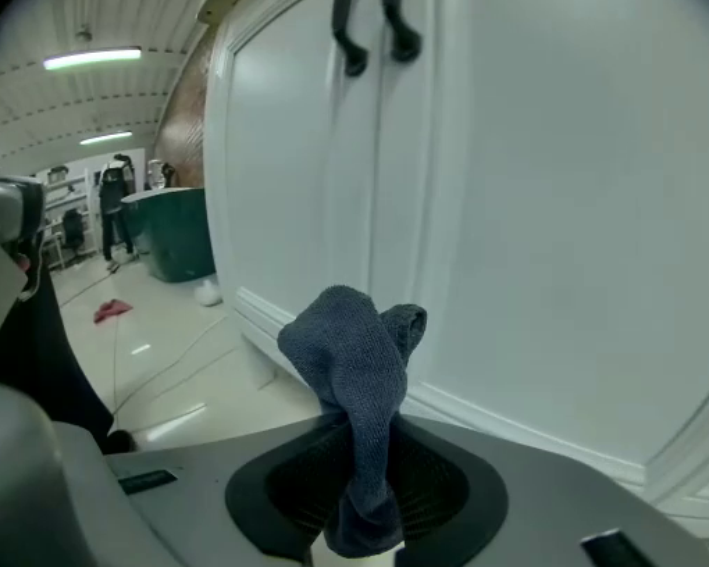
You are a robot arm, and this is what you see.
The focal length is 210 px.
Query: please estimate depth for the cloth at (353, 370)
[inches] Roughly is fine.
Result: Approximately 3 in.
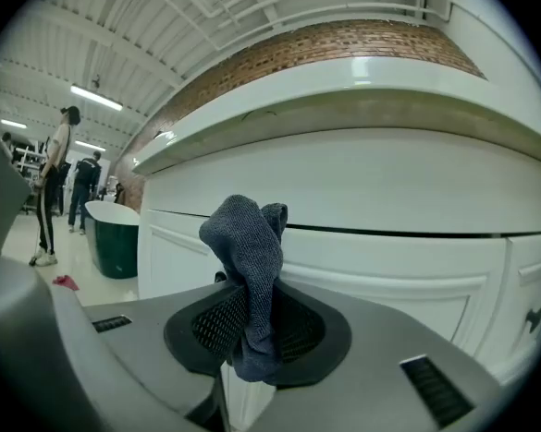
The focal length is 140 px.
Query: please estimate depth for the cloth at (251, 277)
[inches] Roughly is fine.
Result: Approximately 4 in.
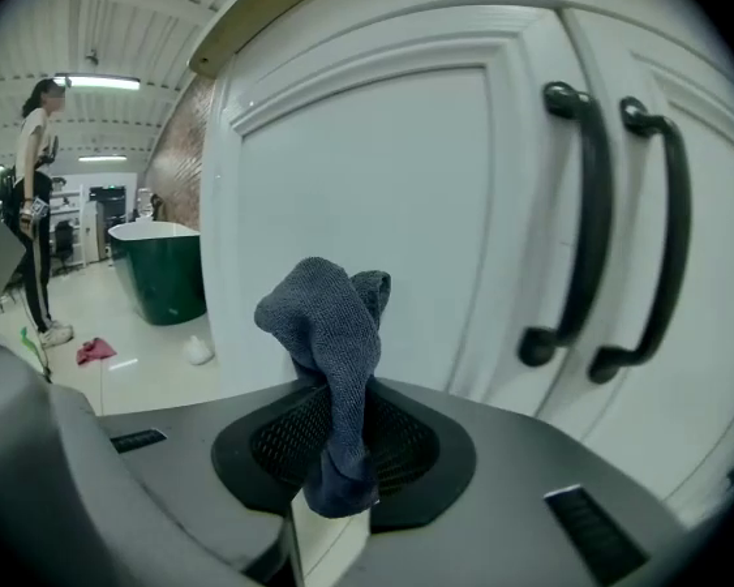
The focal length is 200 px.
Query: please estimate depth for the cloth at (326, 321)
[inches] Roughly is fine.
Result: Approximately 4 in.
